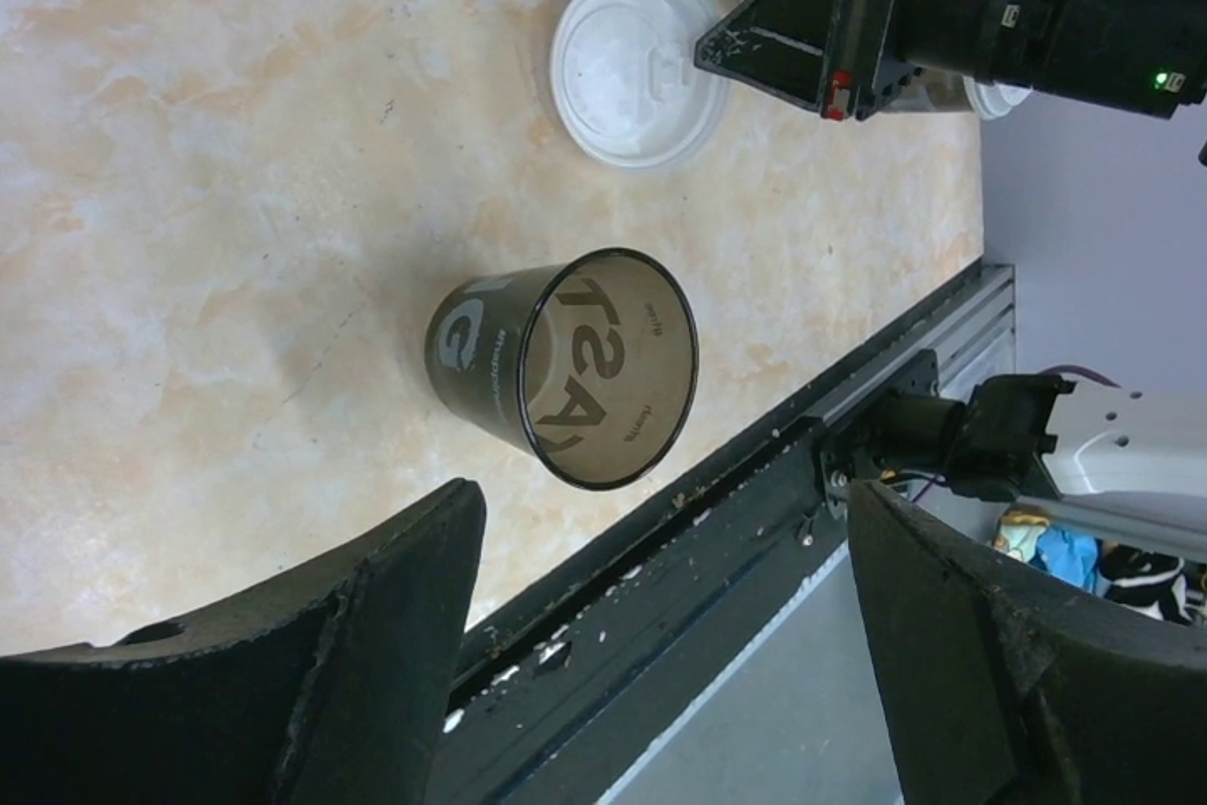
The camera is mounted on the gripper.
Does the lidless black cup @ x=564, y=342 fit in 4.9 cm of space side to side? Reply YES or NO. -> NO.
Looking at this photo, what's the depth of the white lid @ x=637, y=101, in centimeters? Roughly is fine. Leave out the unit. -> 36
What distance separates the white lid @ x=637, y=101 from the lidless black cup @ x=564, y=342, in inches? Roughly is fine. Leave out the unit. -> 5
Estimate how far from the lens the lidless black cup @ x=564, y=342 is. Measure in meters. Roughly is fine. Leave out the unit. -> 0.33
